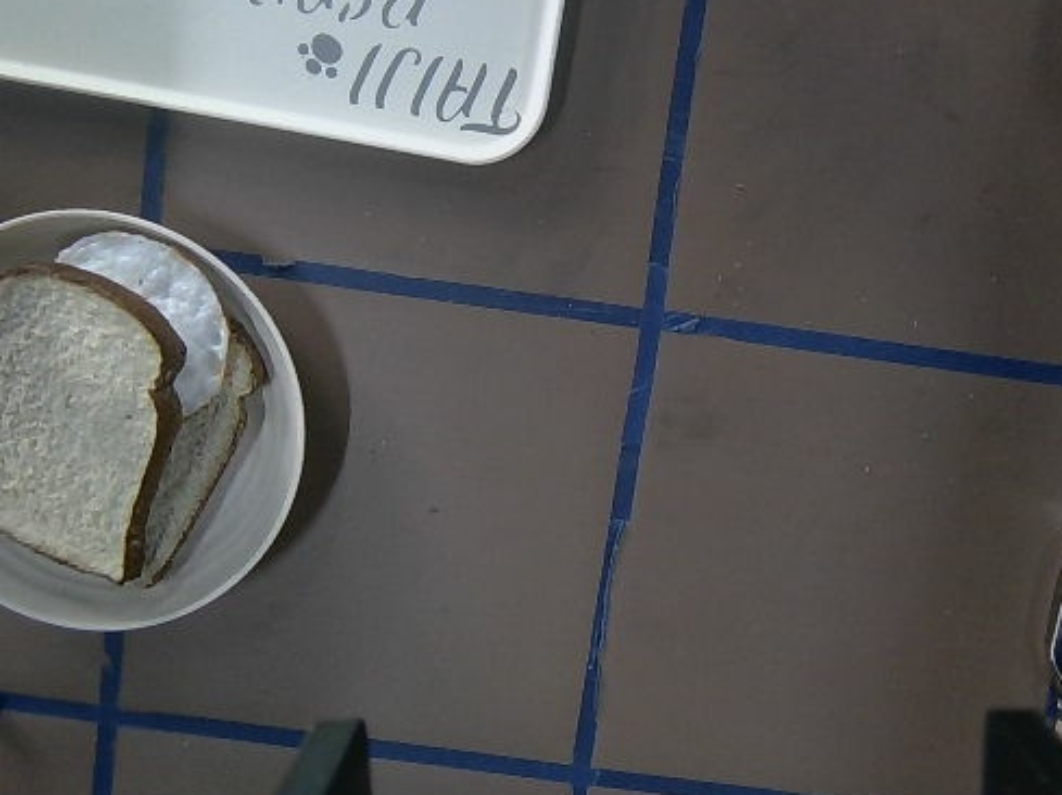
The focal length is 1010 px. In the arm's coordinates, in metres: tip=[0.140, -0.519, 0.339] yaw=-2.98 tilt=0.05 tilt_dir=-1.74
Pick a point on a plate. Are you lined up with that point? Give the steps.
Plate: at (235, 531)
Going straight down, the gripper lands at: (612, 444)
Gap right in the image ≈ -0.184 m
Gap up in the image ≈ -0.036 m
Image right, in the arm's axes = (cos(yaw), sin(yaw)) = (cos(-2.98), sin(-2.98)) = (-0.987, -0.161)
Image up, in the arm's axes = (-sin(yaw), cos(yaw)) = (0.161, -0.987)
Move = gap right * image right + gap up * image up = -0.184 * (-0.987, -0.161) + (-0.036) * (0.161, -0.987) = (0.176, 0.065) m
New position = tip + move = (0.140, -0.519) + (0.176, 0.065) = (0.316, -0.454) m
Distance to move = sqrt(0.176^2 + 0.065^2) = 0.188 m
Lined up (within 0.02 m)? 0.188 >= 0.02, so no
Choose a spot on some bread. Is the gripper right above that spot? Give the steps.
Bread: at (61, 411)
Going straight down, the gripper lands at: (612, 444)
Gap right in the image ≈ -0.249 m
Gap up in the image ≈ 0.026 m
Image right, in the arm's axes = (cos(yaw), sin(yaw)) = (cos(-2.98), sin(-2.98)) = (-0.987, -0.161)
Image up, in the arm's axes = (-sin(yaw), cos(yaw)) = (0.161, -0.987)
Move = gap right * image right + gap up * image up = -0.249 * (-0.987, -0.161) + 0.026 * (0.161, -0.987) = (0.250, 0.014) m
New position = tip + move = (0.140, -0.519) + (0.250, 0.014) = (0.390, -0.505) m
Distance to move = sqrt(0.250^2 + 0.014^2) = 0.250 m
Lined up (within 0.02 m)? 0.250 >= 0.02, so no
